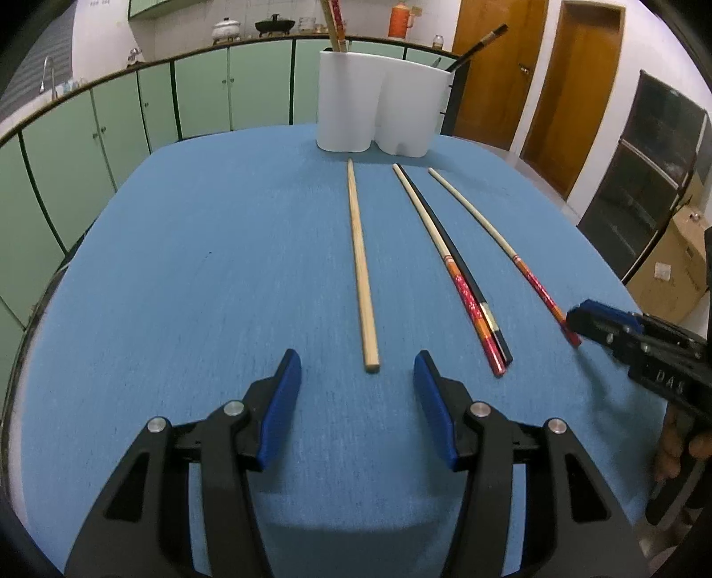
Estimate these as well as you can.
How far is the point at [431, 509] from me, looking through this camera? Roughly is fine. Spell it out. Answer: eighty-three millimetres
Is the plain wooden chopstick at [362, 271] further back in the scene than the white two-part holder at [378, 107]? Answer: no
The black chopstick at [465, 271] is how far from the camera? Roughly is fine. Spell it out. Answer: one hundred seventy-three millimetres
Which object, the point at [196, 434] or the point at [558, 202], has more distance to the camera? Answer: the point at [558, 202]
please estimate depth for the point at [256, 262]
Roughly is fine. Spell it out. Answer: one hundred sixty-three millimetres
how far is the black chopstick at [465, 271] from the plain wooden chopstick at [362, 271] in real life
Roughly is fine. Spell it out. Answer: seventy millimetres
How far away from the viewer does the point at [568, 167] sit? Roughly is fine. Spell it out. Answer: one thousand six hundred eighty millimetres
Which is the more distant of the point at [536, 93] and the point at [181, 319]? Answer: the point at [536, 93]
